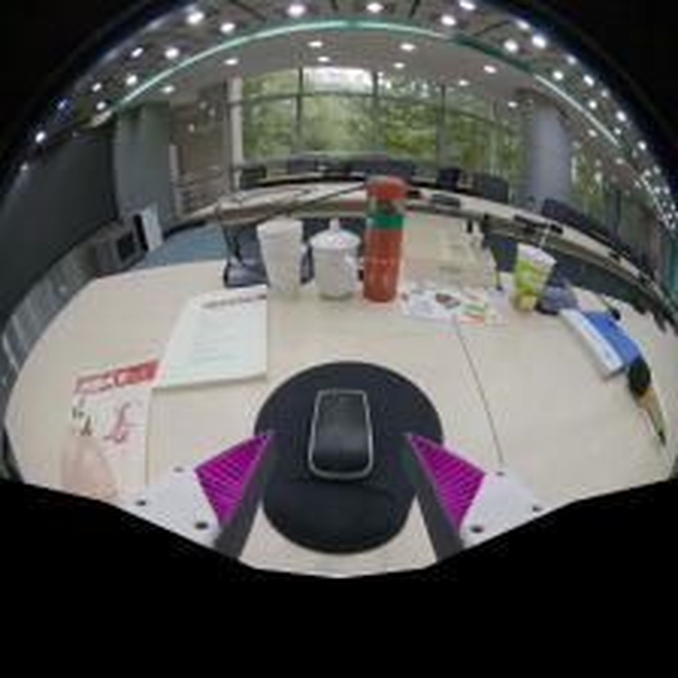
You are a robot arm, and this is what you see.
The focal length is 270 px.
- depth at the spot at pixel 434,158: 398.1 centimetres.
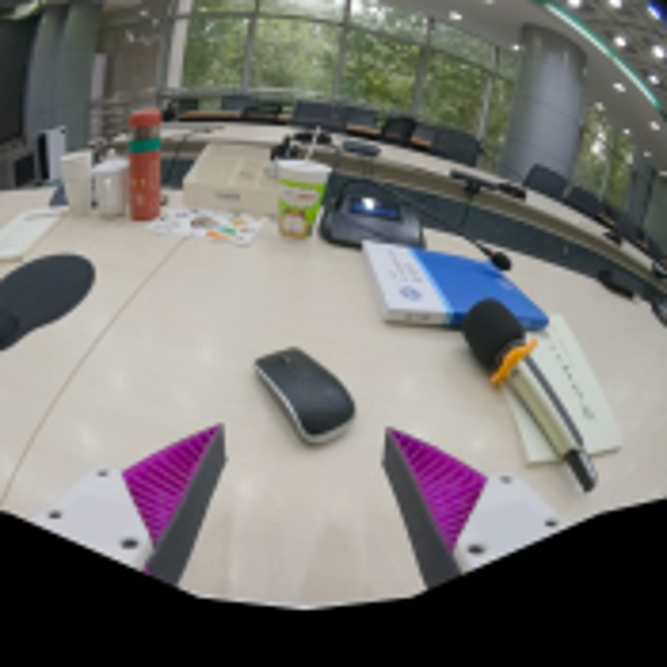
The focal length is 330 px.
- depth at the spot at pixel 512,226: 199.9 centimetres.
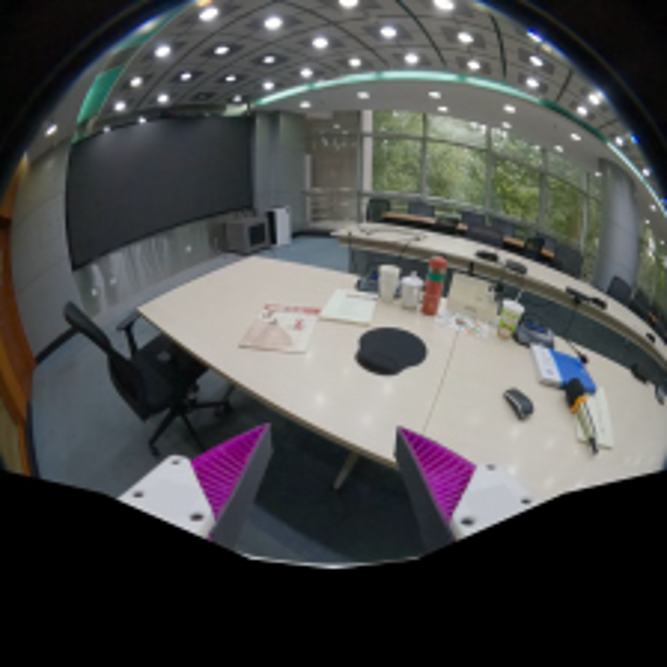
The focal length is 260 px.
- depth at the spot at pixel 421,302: 102.3 centimetres.
